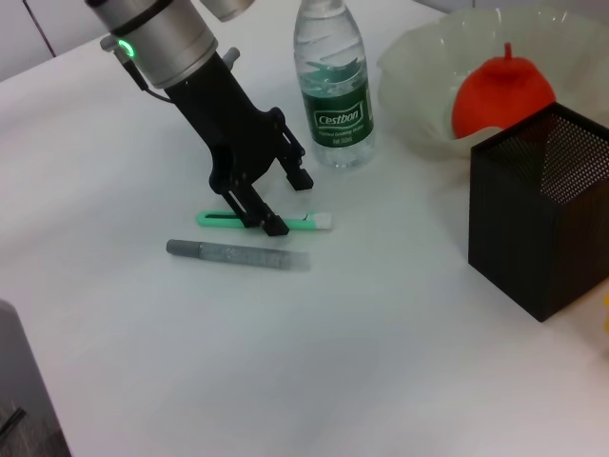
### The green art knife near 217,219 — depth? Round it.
0.52 meters

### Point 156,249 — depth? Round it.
0.51 meters

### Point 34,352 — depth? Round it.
0.46 meters

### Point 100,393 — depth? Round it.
0.42 meters

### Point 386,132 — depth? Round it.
0.57 meters

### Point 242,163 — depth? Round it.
0.44 meters

